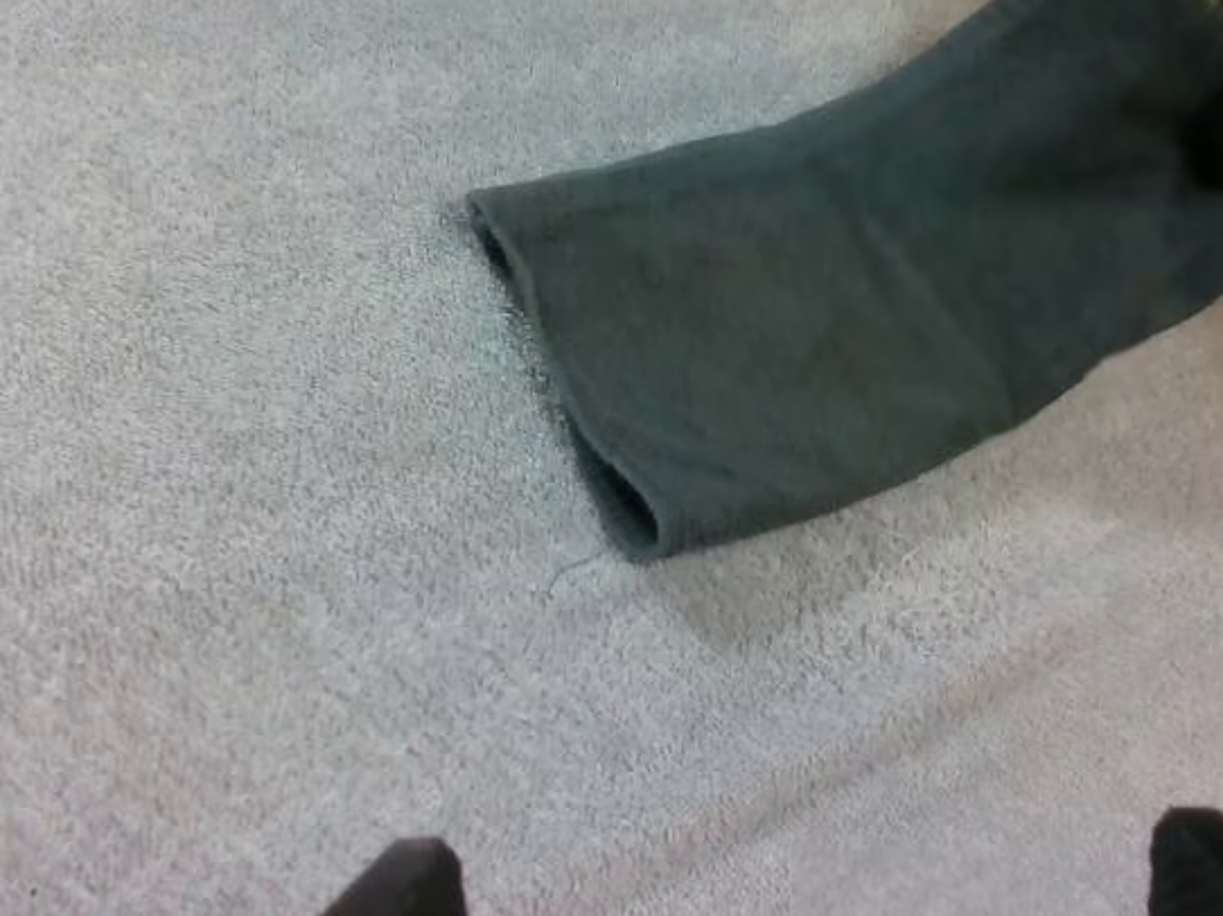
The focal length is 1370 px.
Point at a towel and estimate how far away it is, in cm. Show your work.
Location: (790, 312)
Endpoints: (841, 100), (987, 435)
Span in the image = √((987 − 841)² + (435 − 100)²) = 365 px
Real span ≈ 12.3 cm
Distance from the camera = focal length × real span / span in the image = 1370 × 12.3 / 365 = 46.2 cm
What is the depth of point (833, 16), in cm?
49.5
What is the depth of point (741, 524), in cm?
38.3
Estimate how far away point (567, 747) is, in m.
0.335
